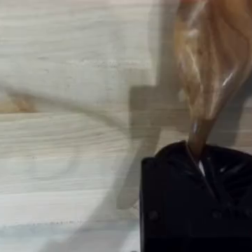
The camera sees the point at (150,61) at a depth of twenty-one centimetres.
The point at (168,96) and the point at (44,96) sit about eleven centimetres from each other.
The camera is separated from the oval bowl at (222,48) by seventeen centimetres.
